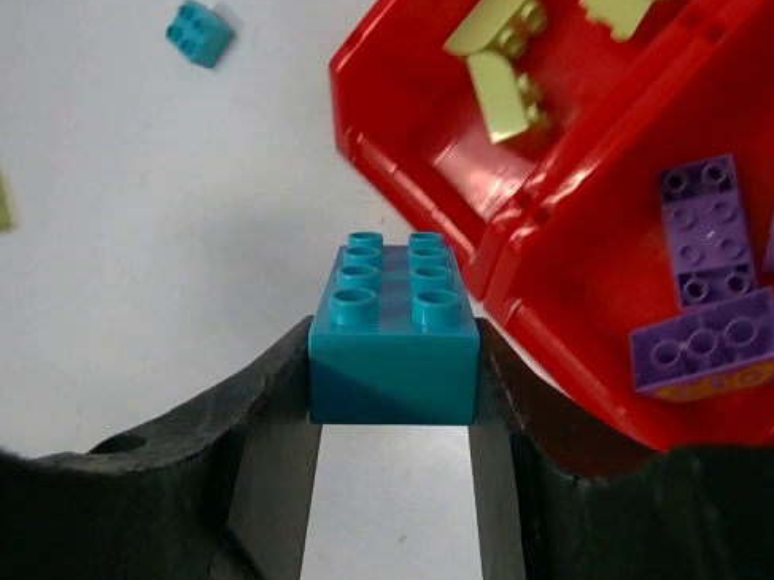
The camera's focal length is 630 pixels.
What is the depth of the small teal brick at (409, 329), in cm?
12.4
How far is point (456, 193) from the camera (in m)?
0.34
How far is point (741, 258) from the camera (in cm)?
26.1
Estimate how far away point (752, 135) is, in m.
0.28
